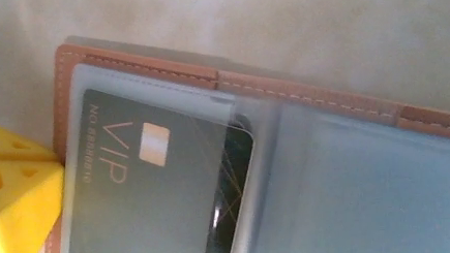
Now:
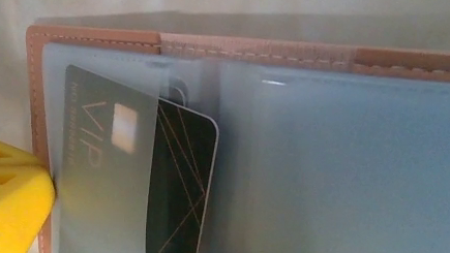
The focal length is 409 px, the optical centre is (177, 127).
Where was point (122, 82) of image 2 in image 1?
[167, 112]
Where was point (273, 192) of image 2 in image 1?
[316, 225]
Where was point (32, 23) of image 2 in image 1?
[64, 42]
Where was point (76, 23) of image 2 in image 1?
[115, 49]
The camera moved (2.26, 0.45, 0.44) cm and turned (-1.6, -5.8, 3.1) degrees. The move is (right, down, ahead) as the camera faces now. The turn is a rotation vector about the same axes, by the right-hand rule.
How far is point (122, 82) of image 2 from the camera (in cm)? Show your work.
In image 1: (167, 112)
Lens distortion: small
Corrected for the turn = (167, 112) rotated by (1.6, 5.8, -3.1) degrees = (207, 100)
Parallax in x = 207 - 122 = 85 px
Pixels from centre = 207 - 177 = 30 px
Depth = (focal length * move right - pixels from centre * move ahead) / parallax = (409 * 2.26 - 30 * 0.44) / 85 = (924.34 - 13.2) / 85 = 911.14 / 85 = 10.7 cm
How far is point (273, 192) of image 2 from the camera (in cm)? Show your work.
In image 1: (316, 225)
Lens distortion: small
Corrected for the turn = (316, 225) rotated by (1.6, 5.8, -3.1) degrees = (368, 208)
Parallax in x = 368 - 273 = 95 px
Pixels from centre = 368 - 177 = 191 px
Depth = (focal length * move right - pixels from centre * move ahead) / parallax = (409 * 2.26 - 191 * 0.44) / 95 = (924.34 - 84.04) / 95 = 840.3 / 95 = 8.8 cm
